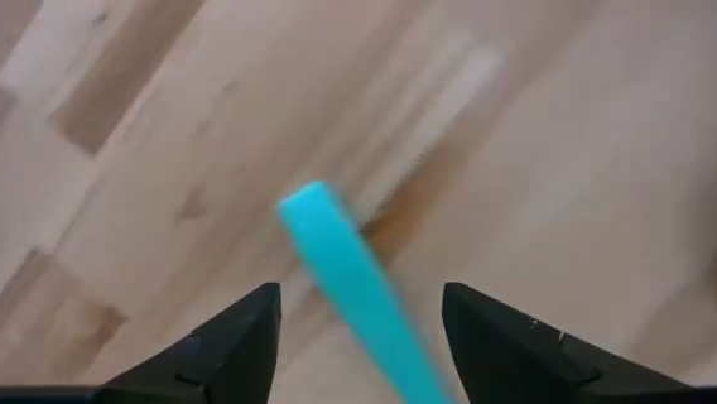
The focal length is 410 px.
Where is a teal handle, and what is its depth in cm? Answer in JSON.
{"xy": [342, 264], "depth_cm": 13.7}
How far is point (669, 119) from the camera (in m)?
0.132
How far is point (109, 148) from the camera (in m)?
0.144
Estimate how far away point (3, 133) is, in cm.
14.5
